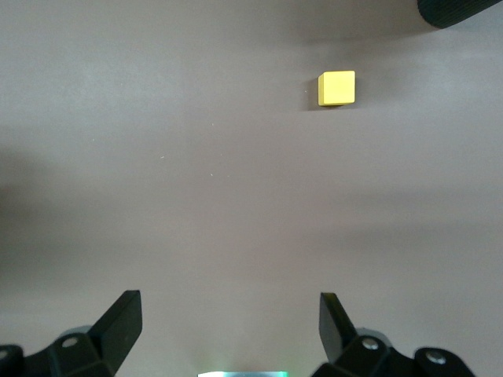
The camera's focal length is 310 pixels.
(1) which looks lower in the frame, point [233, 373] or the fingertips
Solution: point [233, 373]
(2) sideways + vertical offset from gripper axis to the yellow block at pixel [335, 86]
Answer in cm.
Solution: right 14.6, up 18.7
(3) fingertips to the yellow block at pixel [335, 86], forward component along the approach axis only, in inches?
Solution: 13.5
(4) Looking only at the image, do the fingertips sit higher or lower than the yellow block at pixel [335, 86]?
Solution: lower
